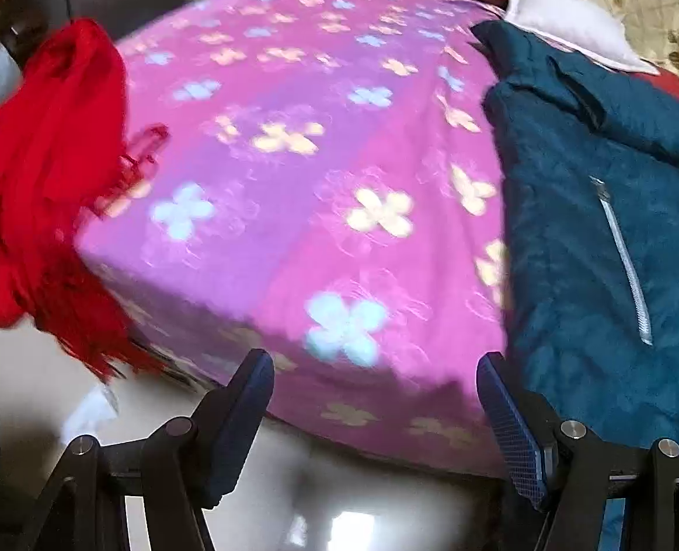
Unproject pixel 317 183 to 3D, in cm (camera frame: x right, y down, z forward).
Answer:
(-1.3, -5.0, 19.3)

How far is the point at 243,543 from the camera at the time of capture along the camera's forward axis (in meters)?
0.387

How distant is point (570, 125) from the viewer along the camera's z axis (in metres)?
0.248

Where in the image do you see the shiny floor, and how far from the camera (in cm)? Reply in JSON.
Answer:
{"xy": [343, 531], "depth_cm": 40.6}

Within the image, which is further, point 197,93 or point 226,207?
point 197,93

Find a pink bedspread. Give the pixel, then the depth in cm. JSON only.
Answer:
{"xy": [320, 163], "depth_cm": 20.4}

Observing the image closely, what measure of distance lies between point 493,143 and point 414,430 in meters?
0.207

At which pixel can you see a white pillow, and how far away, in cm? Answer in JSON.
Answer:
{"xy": [566, 25], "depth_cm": 56.8}

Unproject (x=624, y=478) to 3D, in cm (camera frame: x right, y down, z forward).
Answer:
(6.2, 4.6, 5.2)

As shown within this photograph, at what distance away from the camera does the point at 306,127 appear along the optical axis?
22.7cm

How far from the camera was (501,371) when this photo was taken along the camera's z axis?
0.094 meters

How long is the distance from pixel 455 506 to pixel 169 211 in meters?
0.510

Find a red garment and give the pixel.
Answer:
(39, 169)

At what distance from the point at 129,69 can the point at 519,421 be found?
1.413 ft

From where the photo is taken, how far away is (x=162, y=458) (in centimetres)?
6.5

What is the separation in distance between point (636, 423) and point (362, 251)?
0.489ft

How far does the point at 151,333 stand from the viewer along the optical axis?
22.0 cm

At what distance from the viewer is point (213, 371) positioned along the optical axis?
0.233 metres

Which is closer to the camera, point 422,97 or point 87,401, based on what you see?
point 422,97

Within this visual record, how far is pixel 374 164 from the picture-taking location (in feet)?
0.679

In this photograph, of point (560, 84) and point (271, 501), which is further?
point (271, 501)
